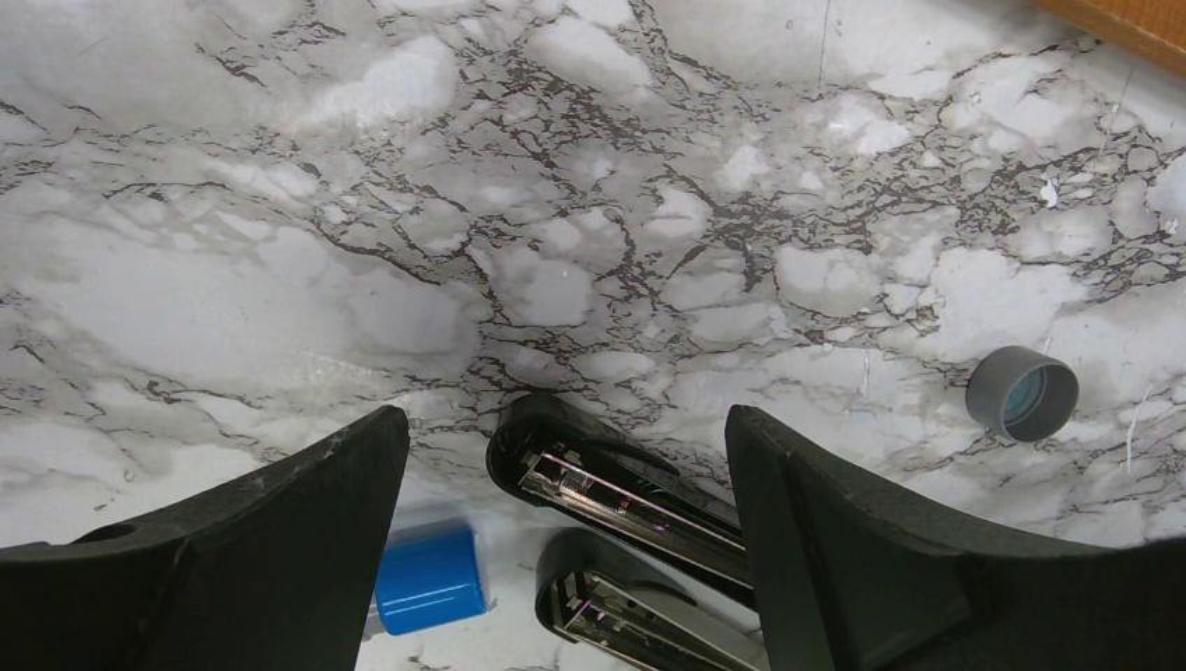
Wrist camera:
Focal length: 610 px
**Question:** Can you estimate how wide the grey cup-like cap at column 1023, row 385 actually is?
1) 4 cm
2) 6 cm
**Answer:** 1

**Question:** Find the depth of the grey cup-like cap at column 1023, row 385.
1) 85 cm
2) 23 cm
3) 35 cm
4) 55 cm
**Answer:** 2

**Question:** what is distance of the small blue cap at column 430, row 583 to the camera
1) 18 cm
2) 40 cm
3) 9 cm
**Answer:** 1

